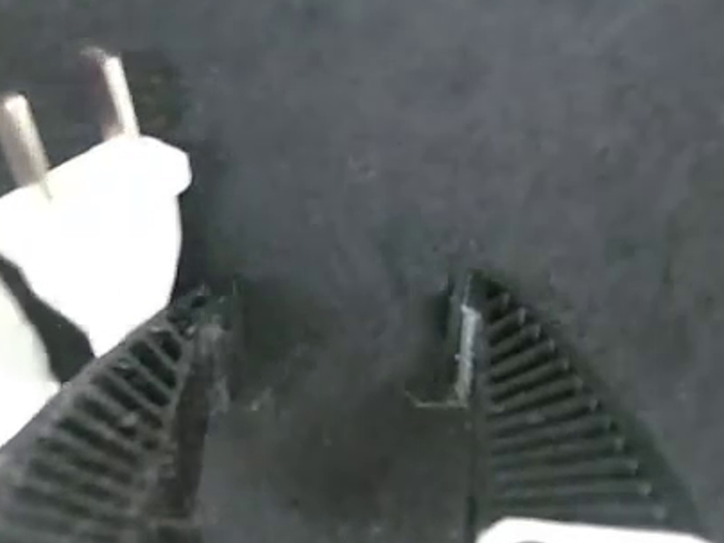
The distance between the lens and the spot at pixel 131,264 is 11.2 centimetres.
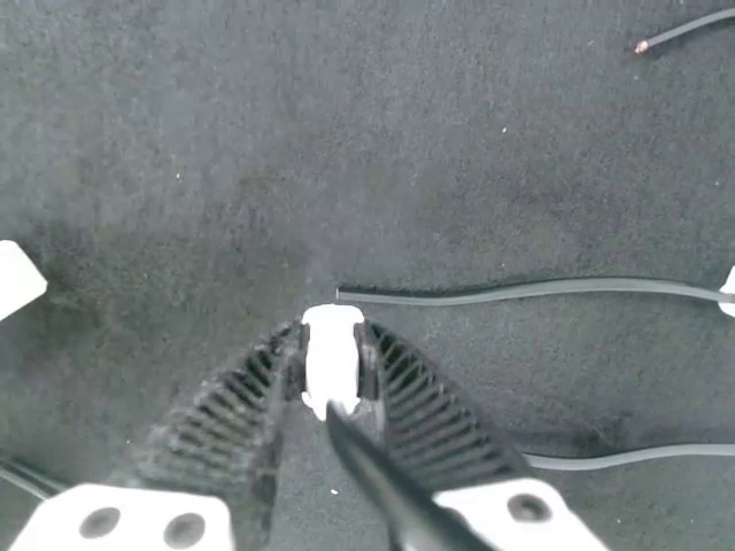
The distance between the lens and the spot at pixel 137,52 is 16.2 centimetres.
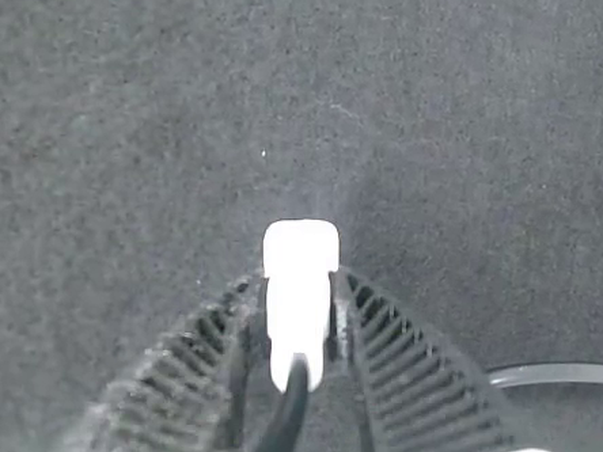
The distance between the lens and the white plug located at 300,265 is 12.6 centimetres.
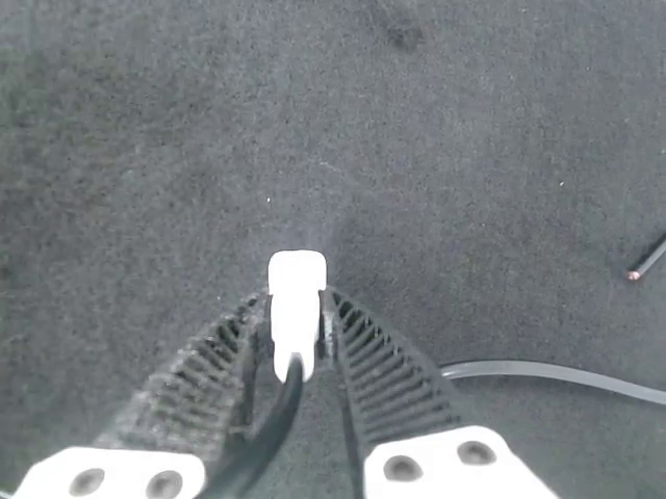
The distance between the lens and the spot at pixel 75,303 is 15.3 centimetres.
